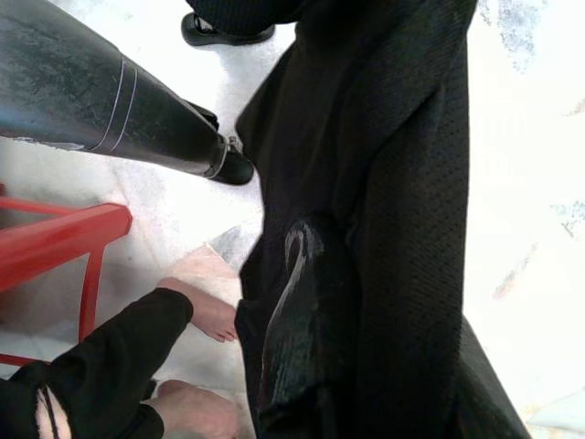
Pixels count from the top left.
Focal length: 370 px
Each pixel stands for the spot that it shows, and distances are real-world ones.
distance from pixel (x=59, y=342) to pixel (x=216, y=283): 0.391 metres
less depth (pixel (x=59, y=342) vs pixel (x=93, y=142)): pixel (x=93, y=142)
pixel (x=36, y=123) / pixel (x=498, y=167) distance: 0.834 metres
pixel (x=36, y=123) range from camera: 0.201 metres
